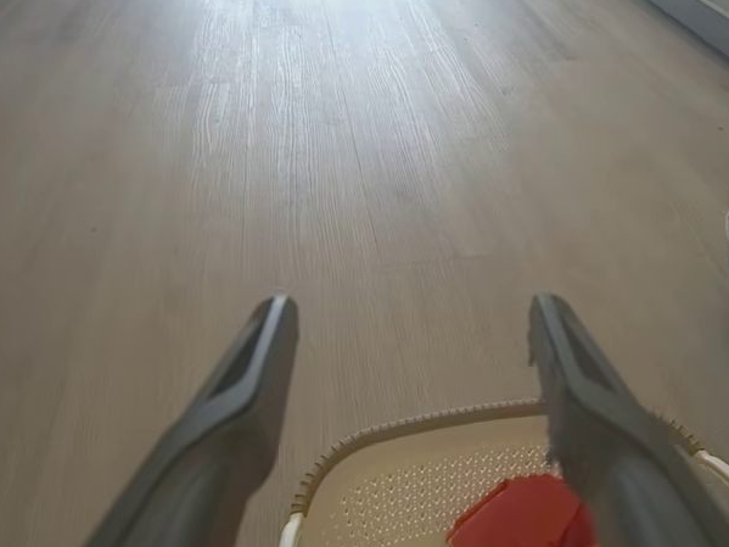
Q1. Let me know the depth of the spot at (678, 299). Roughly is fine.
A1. 72 cm.

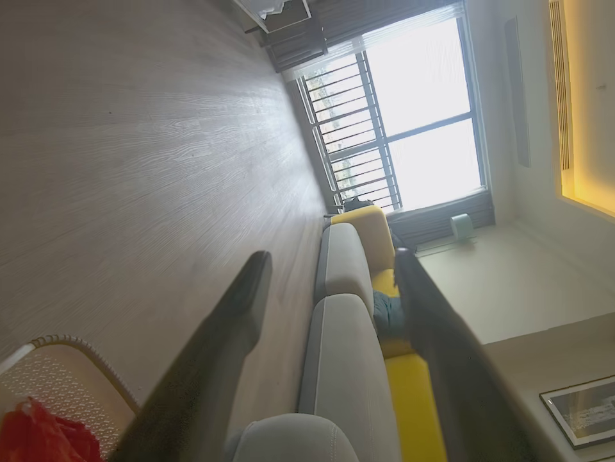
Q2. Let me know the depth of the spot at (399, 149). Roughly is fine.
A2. 362 cm.

